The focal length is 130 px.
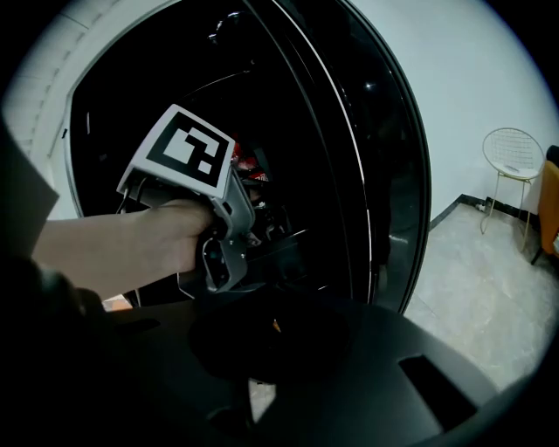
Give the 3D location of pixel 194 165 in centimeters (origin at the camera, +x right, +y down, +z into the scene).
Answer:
(-7.5, -4.9, 9.9)

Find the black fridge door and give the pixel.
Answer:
(368, 175)

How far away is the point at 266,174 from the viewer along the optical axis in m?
0.351

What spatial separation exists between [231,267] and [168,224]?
77 mm

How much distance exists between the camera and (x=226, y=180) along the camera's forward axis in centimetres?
11.6

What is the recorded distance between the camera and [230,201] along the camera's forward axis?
122mm

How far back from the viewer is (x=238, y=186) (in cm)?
12.3

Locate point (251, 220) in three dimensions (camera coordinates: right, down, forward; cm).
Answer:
(-2.8, -0.1, 13.2)

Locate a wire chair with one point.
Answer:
(511, 175)

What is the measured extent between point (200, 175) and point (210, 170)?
0.034ft

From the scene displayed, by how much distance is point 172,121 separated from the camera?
0.281ft

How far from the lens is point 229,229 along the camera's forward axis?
0.397 feet

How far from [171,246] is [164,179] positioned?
0.206ft

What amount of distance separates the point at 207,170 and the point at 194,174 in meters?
0.012

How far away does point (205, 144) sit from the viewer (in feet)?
0.350

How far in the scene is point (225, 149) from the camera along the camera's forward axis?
0.390 feet
